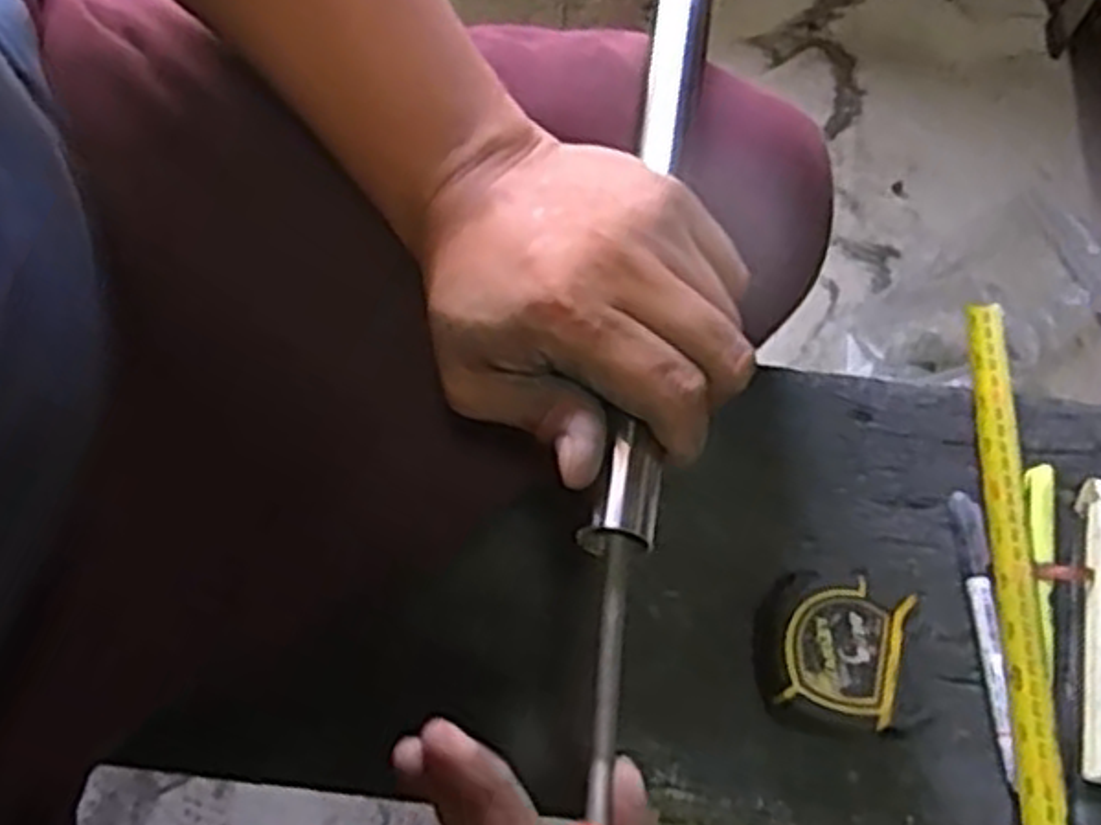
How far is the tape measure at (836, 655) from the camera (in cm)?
56.6
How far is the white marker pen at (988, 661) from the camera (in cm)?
59.0
